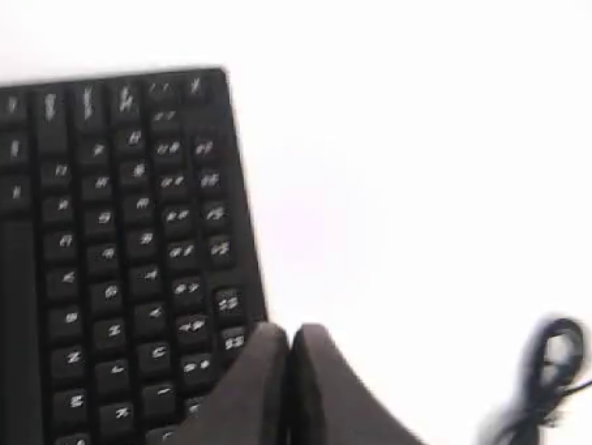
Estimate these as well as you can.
Am I right that point (398, 269) is closer to the camera than the keyboard at (86, 264), or not? True or false?
False
Am I right that point (354, 383) is closer to the camera than point (35, 99), or not? True or false?
True
Am I right that point (77, 273) is closer to the camera than point (260, 136), or not? True or false?
True
Am I right that point (234, 337) is closer to the camera than point (346, 69), or not? True or false?
True
How much is the distance from the keyboard at (86, 264) to point (354, 383) in centimetres?
~24.3 centimetres
If you stretched a string from point (346, 69) straight to point (234, 337), how long would it be in centimetres?
~18.4 centimetres
distance point (35, 99) and point (398, 269)
Measure in centimetres.
~21.5 centimetres
What's the spatial distance between point (260, 136) and point (77, 273) in centimetres?
~12.8 centimetres
